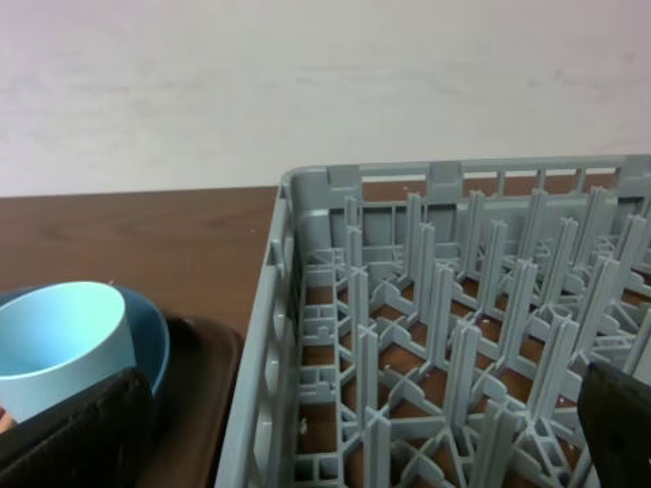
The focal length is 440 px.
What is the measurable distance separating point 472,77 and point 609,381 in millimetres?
541

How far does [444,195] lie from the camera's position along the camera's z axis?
40.8 centimetres

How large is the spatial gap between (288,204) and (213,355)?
131 millimetres

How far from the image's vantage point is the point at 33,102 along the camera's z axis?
569 mm

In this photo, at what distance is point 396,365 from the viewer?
31.0cm

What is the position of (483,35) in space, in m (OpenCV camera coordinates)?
(0.194, -0.255, 0.523)

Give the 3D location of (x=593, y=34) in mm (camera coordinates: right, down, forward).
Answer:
(334, -261, 520)

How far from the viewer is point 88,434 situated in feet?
0.253

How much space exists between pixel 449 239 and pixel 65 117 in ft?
1.645

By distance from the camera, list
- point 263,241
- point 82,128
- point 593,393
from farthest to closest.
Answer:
point 82,128 → point 263,241 → point 593,393

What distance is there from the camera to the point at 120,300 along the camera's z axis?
0.263 metres

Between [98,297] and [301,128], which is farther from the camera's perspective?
[301,128]

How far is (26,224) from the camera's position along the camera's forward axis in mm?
559

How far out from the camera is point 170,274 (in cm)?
44.9

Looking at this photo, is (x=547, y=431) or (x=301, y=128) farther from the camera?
(x=301, y=128)

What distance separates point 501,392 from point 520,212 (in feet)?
0.671

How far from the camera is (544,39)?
1.718 feet

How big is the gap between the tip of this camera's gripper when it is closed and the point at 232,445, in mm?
90

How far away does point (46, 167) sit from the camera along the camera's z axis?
0.613 meters

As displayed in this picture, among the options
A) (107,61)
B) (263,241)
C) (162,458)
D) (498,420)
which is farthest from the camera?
(107,61)

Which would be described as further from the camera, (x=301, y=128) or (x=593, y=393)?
(x=301, y=128)

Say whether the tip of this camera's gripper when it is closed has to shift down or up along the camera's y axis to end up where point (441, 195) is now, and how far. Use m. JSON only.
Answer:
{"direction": "up", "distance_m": 0.080}

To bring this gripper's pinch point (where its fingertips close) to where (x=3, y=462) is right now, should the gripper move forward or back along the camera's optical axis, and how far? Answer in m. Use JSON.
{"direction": "back", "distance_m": 0.034}

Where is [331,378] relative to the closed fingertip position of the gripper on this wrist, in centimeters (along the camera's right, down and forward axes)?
(-0.2, 5.6, 20.2)

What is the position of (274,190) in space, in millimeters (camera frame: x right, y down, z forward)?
(-68, -74, 612)

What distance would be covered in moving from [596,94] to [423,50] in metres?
0.242

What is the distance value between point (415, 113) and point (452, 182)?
0.670 ft
